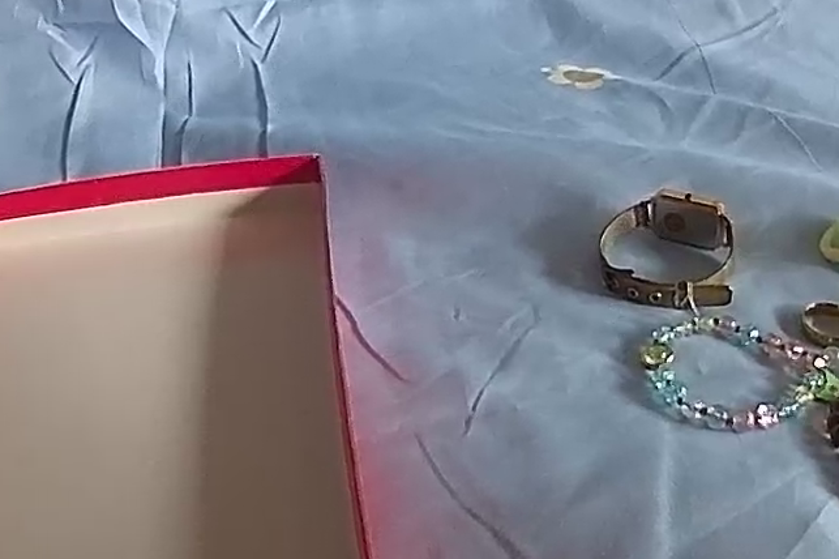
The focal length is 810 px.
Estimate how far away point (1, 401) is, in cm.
26.4
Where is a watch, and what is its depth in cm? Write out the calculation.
Position in the image: (683, 218)
Endpoints: (599, 249), (733, 249)
Size in pixels = 733 - 599 = 134 px
Actual size ≈ 6.0 cm
Depth = focal length * actual size / size in pixels = 810 * 6.0 / 134 = 36.3 cm
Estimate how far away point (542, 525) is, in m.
0.227
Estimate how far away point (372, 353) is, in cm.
29.7
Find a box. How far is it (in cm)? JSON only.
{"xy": [81, 389], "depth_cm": 27.2}
